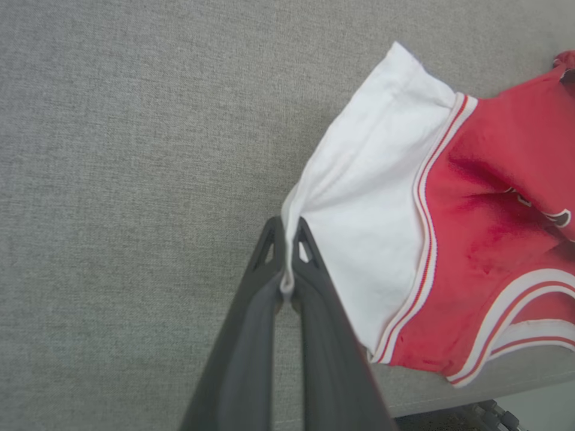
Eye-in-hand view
| sensor-to-point at [130, 368] distance | 5.5 inches |
| sensor-to-point at [11, 292] distance | 4.9 inches |
| sensor-to-point at [177, 131] distance | 6.0 inches |
| sensor-to-point at [230, 113] distance | 6.4 inches |
